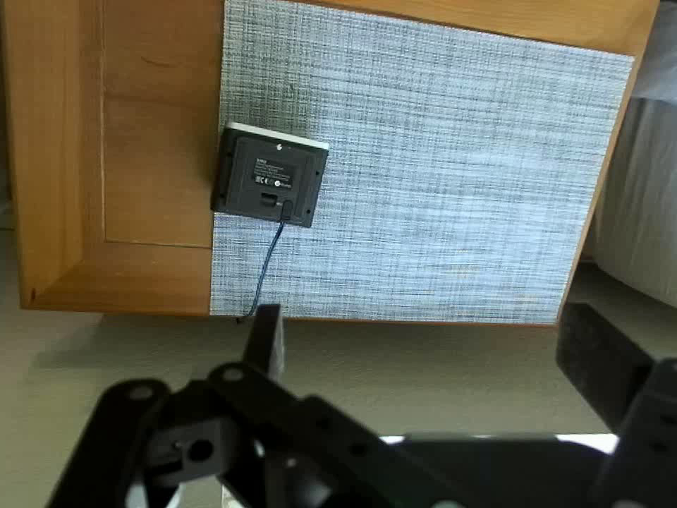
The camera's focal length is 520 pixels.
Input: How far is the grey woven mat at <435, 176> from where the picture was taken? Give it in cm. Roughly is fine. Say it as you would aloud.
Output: Fifty-eight centimetres
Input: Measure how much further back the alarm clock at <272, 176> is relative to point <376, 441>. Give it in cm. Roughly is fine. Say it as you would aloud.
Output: Thirty-nine centimetres
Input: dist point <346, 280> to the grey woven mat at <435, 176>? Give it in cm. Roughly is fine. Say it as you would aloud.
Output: Fifteen centimetres
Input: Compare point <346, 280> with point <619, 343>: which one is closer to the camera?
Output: Point <619, 343>
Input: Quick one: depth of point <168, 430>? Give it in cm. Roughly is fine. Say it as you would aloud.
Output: Eleven centimetres
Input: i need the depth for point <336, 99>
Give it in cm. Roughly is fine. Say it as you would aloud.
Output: Fifty-three centimetres
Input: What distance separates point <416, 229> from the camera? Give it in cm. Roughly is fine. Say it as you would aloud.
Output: Sixty centimetres
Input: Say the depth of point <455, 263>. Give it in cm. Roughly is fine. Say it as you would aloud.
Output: Sixty-three centimetres
